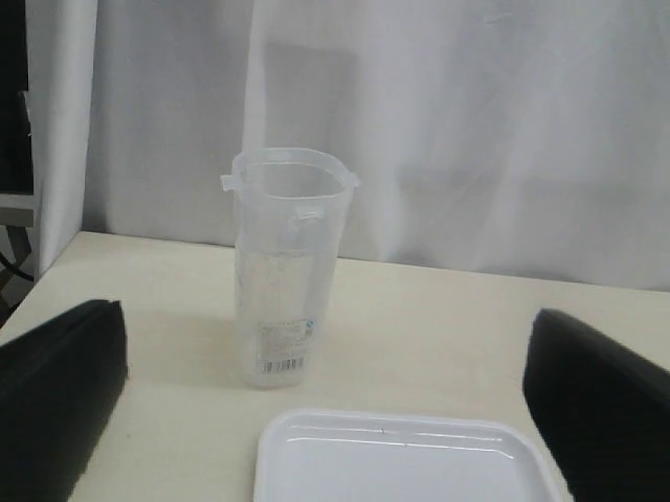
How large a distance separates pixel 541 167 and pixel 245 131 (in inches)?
11.48

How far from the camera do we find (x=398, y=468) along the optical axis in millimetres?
348

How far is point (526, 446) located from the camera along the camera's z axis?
0.369 m

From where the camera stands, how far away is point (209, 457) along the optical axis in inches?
13.38

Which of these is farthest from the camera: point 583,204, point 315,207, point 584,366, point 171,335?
point 583,204

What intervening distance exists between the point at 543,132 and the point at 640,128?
9.1cm

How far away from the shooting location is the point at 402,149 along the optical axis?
0.499 m

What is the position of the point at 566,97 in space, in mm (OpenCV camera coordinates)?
(215, -119, 478)

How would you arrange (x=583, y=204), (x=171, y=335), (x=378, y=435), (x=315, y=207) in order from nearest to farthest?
(x=315, y=207), (x=378, y=435), (x=171, y=335), (x=583, y=204)

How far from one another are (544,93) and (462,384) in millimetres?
271

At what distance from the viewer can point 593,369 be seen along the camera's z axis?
0.095 m

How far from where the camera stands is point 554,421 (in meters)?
0.109

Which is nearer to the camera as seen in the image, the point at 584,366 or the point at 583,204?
the point at 584,366

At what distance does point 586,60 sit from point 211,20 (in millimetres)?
327

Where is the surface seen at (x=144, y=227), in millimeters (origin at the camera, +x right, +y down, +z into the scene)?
(-198, 0, 545)

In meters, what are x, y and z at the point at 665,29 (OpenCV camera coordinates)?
(0.288, -0.171, 0.449)

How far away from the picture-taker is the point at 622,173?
1.699ft

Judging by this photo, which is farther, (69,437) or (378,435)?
(378,435)

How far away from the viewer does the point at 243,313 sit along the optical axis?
0.368m

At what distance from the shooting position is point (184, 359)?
1.349 ft

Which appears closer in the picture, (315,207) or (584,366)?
(584,366)

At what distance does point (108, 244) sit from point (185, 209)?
3.49 inches

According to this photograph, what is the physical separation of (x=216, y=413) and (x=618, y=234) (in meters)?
0.447
